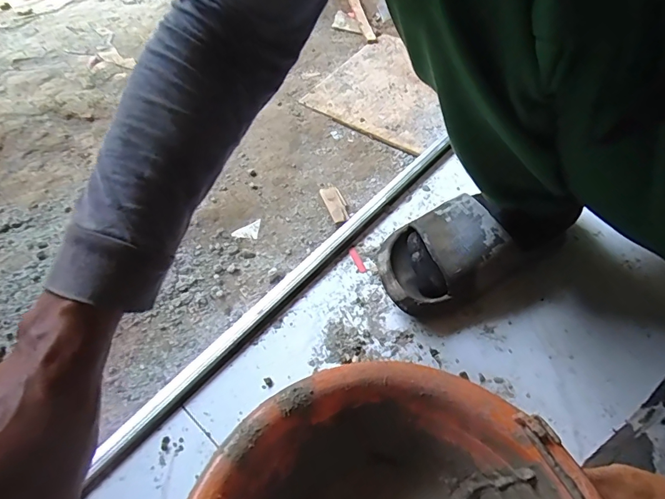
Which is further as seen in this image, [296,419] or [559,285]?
[559,285]

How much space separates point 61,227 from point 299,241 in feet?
1.110

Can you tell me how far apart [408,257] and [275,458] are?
0.934 ft

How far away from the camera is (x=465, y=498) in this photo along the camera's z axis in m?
0.329

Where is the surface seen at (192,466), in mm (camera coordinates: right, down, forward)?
(-127, 194, 411)

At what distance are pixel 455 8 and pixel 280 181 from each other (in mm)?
508

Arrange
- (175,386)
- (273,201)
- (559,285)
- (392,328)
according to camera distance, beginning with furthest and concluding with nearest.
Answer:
(273,201), (559,285), (392,328), (175,386)

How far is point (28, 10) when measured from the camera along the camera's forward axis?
3.877 ft

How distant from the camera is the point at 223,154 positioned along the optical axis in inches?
12.38

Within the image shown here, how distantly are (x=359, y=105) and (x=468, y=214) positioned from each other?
0.408 m

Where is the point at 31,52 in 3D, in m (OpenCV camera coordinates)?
(-0.611, -0.403, 0.834)

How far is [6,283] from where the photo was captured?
56.0 cm

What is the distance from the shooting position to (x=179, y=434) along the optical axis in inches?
16.62

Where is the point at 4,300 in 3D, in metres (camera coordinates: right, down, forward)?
(-0.409, 0.061, 0.546)

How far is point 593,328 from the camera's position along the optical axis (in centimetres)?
51.7

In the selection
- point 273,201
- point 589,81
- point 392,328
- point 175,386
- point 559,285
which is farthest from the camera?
point 273,201

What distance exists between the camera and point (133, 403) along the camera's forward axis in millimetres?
487

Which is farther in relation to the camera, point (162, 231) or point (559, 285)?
point (559, 285)

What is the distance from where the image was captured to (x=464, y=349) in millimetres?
480

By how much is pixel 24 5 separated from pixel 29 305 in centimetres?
116.0

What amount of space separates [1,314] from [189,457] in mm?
319

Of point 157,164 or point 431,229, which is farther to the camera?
point 431,229

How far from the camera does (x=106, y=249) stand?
10.41 inches
